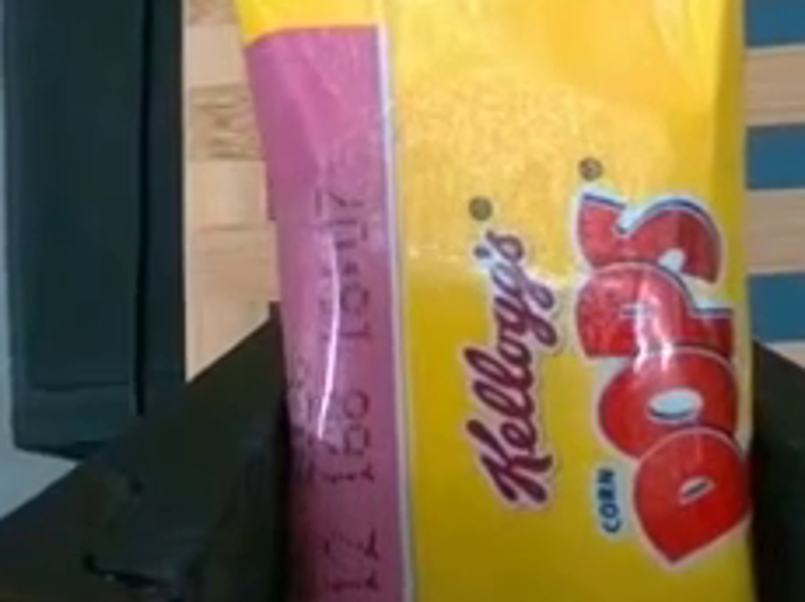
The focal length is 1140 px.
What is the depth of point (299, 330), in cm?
8.5
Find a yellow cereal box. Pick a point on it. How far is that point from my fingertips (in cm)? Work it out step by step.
Where the fingertips would meet: pixel (495, 356), depth ≈ 11.0 cm
Yellow cereal box: pixel (495, 99), depth ≈ 8.4 cm
Ahead = object depth − fingertip depth = 8.4 − 11.0 = -2.6 cm
Right of the fingertips ≈ -0.2 cm
Down from the fingertips ≈ -2.3 cm
Distance = √(ahead² + right² + down²) = √((-2.6)² + (-0.2)² + (-2.3)²) = 3.5 cm
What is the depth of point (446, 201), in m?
0.084
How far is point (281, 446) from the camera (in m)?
0.081
